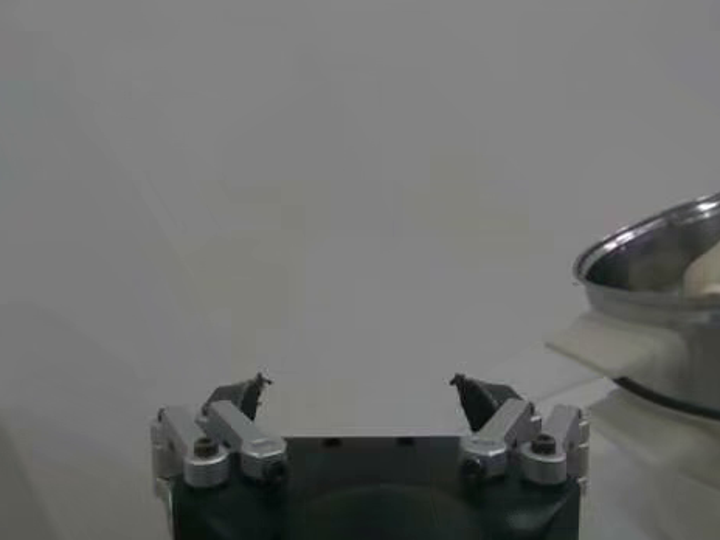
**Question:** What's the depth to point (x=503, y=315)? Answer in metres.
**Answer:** 0.678

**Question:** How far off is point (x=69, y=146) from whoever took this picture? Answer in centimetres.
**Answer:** 58.3

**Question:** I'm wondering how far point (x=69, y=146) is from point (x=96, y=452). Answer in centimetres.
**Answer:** 38.5

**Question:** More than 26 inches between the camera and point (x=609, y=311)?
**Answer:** no

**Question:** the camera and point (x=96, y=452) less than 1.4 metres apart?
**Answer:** yes

